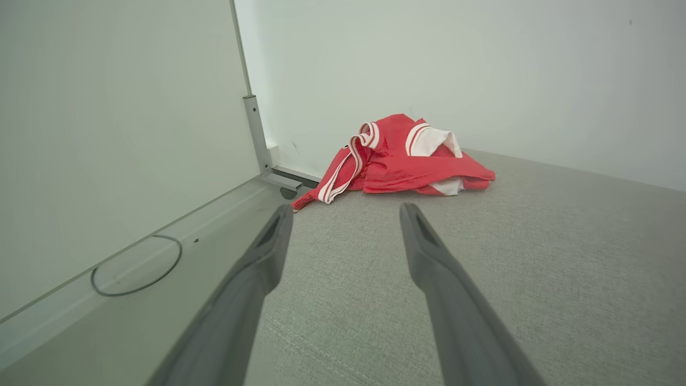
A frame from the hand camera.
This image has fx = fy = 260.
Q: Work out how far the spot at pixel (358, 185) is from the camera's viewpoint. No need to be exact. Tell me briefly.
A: About 0.41 m.
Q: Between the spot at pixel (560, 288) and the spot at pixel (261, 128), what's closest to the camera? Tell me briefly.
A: It looks like the spot at pixel (560, 288) is nearer.
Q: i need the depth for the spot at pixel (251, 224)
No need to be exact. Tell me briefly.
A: The depth is 0.89 m.
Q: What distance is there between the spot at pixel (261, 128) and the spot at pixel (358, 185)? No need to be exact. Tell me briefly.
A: ~0.66 m
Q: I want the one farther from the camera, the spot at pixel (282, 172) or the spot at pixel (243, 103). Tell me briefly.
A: The more distant is the spot at pixel (282, 172).
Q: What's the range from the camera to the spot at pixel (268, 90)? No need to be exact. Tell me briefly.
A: The camera is 0.93 m from the spot at pixel (268, 90).
